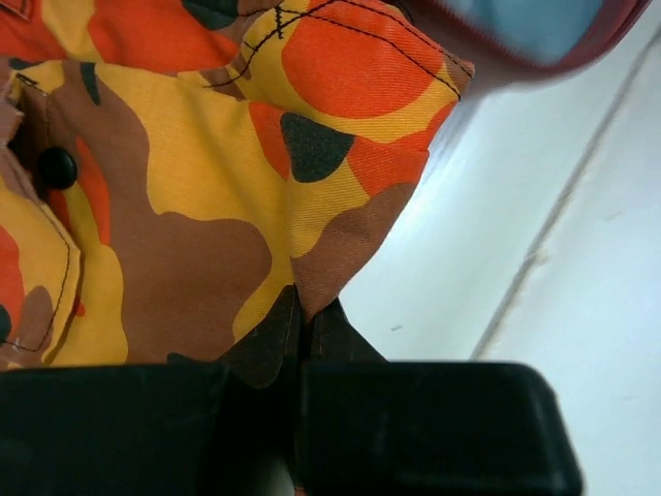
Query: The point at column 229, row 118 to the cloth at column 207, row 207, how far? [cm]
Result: approx. 4.0 cm
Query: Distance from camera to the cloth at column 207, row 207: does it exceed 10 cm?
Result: yes
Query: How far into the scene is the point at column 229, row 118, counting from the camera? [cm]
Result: approx. 17.5 cm
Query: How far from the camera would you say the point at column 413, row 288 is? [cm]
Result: approx. 28.2 cm
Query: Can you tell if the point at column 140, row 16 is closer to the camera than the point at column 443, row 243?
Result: yes
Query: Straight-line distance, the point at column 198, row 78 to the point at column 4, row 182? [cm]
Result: approx. 10.8 cm
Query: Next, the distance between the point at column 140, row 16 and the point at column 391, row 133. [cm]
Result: approx. 14.4 cm
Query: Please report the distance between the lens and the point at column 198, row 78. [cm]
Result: approx. 19.0 cm
